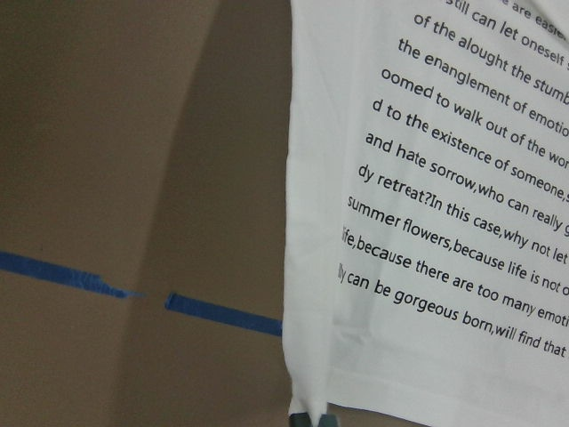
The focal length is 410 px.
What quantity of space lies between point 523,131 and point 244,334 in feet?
0.78

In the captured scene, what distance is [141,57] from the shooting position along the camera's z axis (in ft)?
0.78

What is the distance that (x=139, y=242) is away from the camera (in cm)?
23.9

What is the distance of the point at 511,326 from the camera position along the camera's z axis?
11.35 inches

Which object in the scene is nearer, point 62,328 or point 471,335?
point 62,328

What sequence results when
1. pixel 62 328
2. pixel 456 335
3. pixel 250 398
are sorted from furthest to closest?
pixel 456 335 → pixel 250 398 → pixel 62 328

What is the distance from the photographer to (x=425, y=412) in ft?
0.91

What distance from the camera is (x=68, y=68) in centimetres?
22.8

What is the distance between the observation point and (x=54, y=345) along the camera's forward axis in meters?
0.23

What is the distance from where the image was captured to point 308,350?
0.565 ft

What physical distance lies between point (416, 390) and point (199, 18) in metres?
0.27

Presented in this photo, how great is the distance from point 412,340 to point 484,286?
0.06 metres

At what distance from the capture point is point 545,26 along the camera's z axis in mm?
294

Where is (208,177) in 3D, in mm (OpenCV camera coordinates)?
(-46, -23, 248)

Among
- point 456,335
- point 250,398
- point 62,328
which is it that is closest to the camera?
point 62,328

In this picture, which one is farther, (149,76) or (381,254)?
(381,254)

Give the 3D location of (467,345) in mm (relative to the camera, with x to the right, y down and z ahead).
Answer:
(124, 88, 280)

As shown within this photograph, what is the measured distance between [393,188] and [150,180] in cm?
15.0

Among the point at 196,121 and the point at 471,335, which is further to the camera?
the point at 471,335

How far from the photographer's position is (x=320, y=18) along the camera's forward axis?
25.4 centimetres

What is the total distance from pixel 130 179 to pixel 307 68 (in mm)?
123

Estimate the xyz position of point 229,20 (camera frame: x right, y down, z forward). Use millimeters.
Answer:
(-33, -117, 249)

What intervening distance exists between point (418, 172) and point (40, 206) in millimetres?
227
